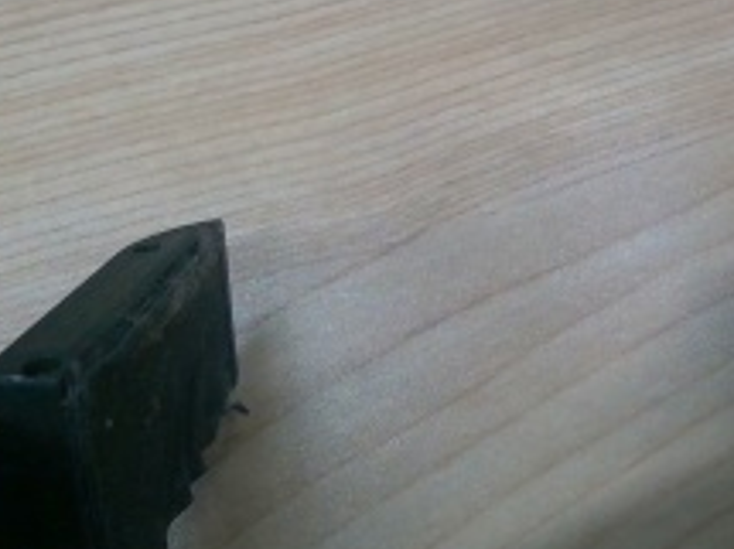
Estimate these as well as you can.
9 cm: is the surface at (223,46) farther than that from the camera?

yep

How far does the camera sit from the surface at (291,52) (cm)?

about 13.2 cm

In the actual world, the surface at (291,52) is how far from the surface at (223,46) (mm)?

about 12 mm

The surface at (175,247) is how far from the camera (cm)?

about 8.5 cm

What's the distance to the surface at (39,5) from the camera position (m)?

about 0.142 m

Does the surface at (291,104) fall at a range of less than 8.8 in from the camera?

yep

